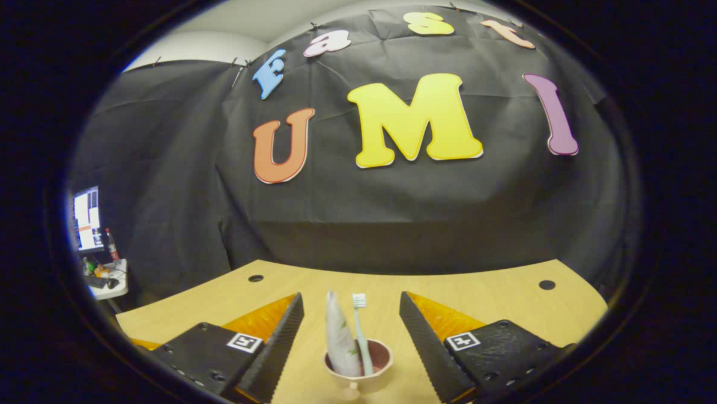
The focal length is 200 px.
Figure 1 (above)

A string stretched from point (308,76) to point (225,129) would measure 0.591 m.
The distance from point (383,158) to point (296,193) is 0.322 m.
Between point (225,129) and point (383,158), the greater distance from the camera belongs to point (225,129).
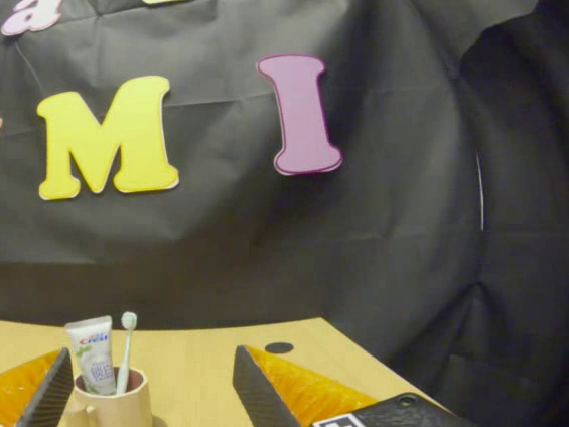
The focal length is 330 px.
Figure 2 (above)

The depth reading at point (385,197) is 0.689 m.
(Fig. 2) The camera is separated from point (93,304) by 0.606 m.
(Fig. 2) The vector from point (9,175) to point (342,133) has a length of 0.822 m.
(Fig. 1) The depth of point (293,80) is 0.682 m.
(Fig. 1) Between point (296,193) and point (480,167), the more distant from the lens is point (296,193).
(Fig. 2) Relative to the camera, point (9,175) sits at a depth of 0.592 m.
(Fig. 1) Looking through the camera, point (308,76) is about 0.647 m away.
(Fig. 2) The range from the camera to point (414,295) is 0.699 m.
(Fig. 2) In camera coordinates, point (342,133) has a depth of 0.675 m.
